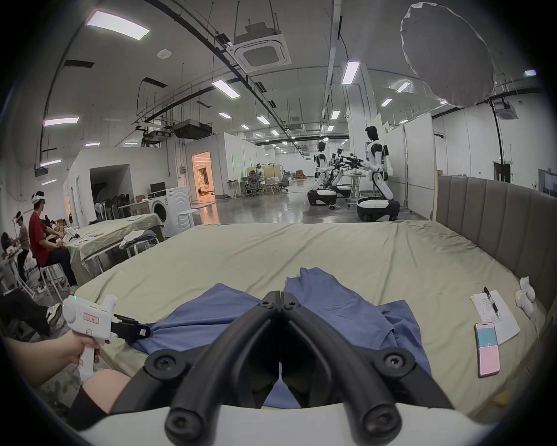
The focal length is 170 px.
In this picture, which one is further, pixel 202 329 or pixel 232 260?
pixel 232 260

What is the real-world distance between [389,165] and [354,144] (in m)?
2.816

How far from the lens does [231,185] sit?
7.440 m

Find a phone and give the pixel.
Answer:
(487, 348)

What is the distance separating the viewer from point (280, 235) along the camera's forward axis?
3.121ft

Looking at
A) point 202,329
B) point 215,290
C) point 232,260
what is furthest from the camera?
point 232,260

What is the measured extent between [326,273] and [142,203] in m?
3.343

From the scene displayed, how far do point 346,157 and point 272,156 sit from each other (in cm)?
658.6

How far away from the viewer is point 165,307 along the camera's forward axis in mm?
395

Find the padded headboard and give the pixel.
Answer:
(499, 210)

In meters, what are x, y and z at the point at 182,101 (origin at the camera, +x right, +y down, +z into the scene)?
(-3.074, -3.889, 3.795)

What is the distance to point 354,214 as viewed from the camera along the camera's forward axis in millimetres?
2977

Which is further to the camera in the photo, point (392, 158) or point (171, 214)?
point (392, 158)

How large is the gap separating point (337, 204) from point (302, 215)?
132.7 centimetres

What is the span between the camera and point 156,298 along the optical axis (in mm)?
428

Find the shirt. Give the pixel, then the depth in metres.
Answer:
(347, 311), 0.343 metres

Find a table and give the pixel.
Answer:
(119, 229)

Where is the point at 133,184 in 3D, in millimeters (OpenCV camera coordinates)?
(-5962, -1597, 5052)

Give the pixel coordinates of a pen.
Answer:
[494,306]

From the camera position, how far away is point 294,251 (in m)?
0.740

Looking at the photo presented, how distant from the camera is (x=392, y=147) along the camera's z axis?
3051 mm

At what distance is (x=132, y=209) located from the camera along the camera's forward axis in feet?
8.329
